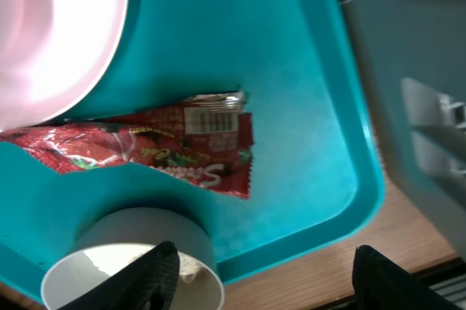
[request] The pale pink plate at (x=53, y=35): still ahead of the fingertips after they advance 60 millimetres in the direction they face? True or false?
[reply] true
[request] The crinkled red wrapper: still ahead of the fingertips after they advance 200 millimetres in the direction they face? True or false?
[reply] false
[request] The teal plastic tray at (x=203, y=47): still ahead of the fingertips after they advance 210 millimetres in the direction they face? True or false?
[reply] false
